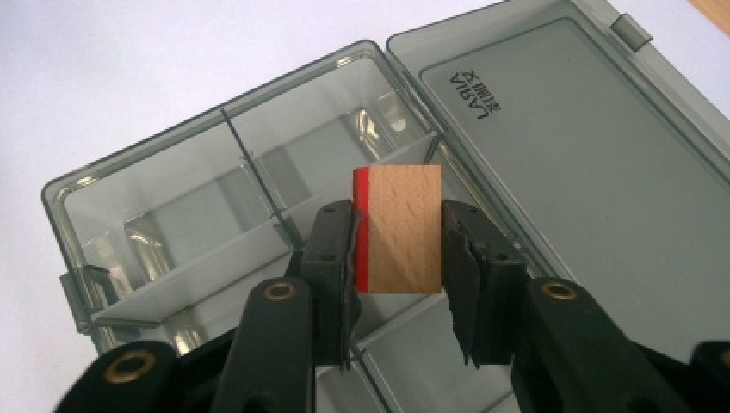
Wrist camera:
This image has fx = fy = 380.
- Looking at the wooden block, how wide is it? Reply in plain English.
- Measured across, the wooden block comes to 2.1 cm.
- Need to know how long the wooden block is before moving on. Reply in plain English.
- The overall length of the wooden block works out to 3.2 cm.
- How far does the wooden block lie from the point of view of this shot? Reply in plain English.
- From the viewpoint of this photo, the wooden block is 9.1 cm away.
